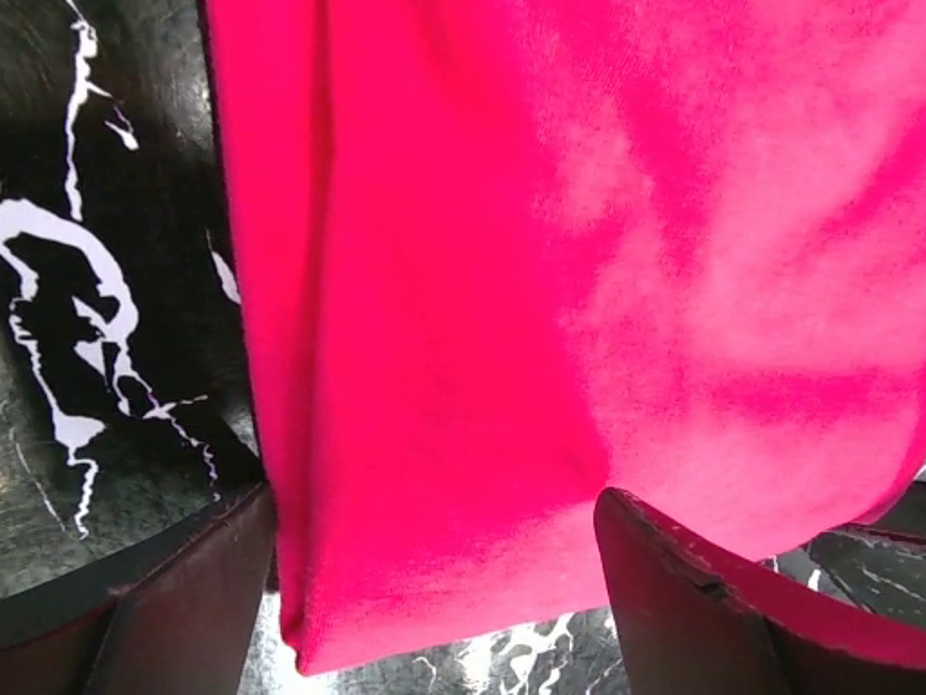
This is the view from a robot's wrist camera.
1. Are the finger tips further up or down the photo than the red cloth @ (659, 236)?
Down.
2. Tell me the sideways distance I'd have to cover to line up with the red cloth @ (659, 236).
Right 4.5 cm.
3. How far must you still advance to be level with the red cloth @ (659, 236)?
3.6 cm.
